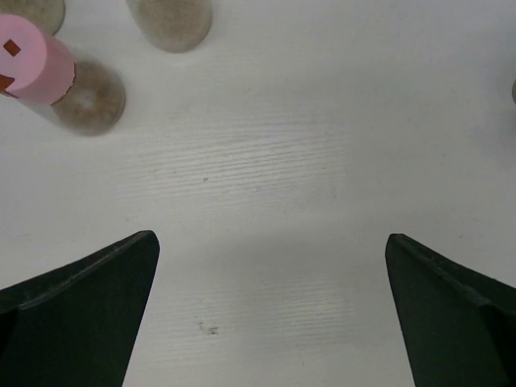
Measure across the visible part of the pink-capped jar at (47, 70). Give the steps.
Actual size: about 4.5 cm
Endpoints: (29, 106), (62, 43)
Size in pixels = sqrt((62 - 29)^2 + (106 - 43)^2) = 71 px
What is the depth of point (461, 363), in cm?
8.7
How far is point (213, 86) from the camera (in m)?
0.333
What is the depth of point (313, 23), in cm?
33.8
